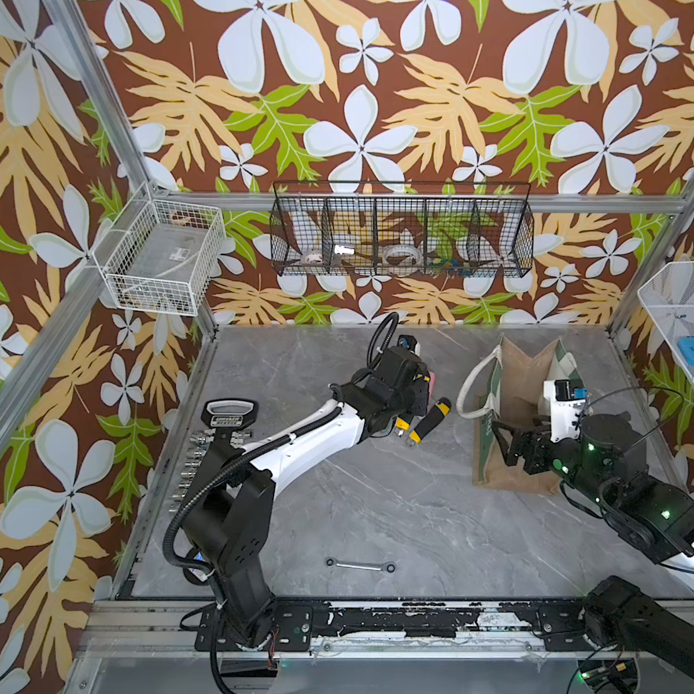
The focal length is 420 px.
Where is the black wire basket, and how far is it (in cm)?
(436, 228), 97.9 cm
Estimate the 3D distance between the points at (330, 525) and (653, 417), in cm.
85.6
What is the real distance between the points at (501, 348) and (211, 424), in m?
0.69
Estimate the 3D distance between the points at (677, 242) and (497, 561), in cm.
84.7
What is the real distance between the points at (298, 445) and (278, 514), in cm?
42.9
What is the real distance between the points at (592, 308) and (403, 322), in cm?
54.6
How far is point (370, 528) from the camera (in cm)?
87.3
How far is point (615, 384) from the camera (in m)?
1.12
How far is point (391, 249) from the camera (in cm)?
99.3
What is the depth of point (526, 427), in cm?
61.7
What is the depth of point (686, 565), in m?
0.47
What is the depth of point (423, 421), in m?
1.02
